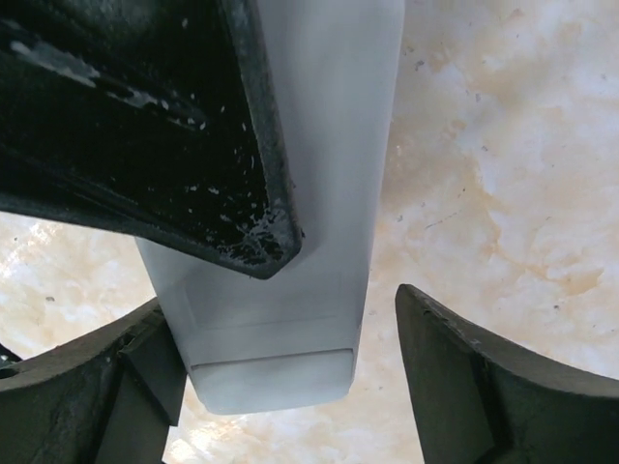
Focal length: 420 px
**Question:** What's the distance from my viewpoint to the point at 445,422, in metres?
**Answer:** Around 0.098 m.

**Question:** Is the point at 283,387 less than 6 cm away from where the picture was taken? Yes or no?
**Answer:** No

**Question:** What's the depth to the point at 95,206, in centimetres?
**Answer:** That's 6.3 cm.

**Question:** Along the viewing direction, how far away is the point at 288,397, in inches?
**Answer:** 5.2 in.

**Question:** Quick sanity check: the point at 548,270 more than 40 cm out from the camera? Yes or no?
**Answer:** No

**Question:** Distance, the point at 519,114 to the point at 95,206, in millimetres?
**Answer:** About 169 mm apart.

